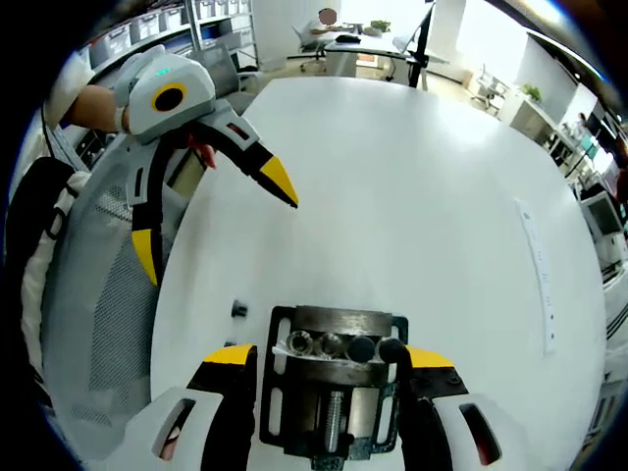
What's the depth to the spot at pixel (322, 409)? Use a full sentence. The estimated depth of the spot at pixel (322, 409) from the camera is 0.141 meters.
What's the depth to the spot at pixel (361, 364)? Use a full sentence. The estimated depth of the spot at pixel (361, 364) from the camera is 0.143 meters.
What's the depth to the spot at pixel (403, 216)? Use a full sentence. The estimated depth of the spot at pixel (403, 216) from the camera is 0.252 meters.
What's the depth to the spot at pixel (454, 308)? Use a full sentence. The estimated depth of the spot at pixel (454, 308) from the camera is 0.202 meters.
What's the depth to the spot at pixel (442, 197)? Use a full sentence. The estimated depth of the spot at pixel (442, 197) from the camera is 0.268 meters.
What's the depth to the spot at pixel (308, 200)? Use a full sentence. The estimated depth of the spot at pixel (308, 200) from the camera is 0.262 meters.
